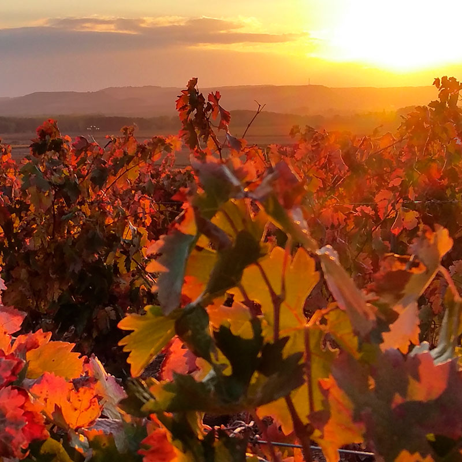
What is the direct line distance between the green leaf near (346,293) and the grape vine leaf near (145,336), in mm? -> Close to 218 mm.
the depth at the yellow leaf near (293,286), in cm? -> Close to 96.2 cm.
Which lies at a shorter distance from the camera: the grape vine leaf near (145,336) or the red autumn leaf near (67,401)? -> Going with the grape vine leaf.
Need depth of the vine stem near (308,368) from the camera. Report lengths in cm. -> 96.3 cm from the camera.
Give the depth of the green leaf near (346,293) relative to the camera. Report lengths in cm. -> The camera is 88.5 cm from the green leaf near (346,293).
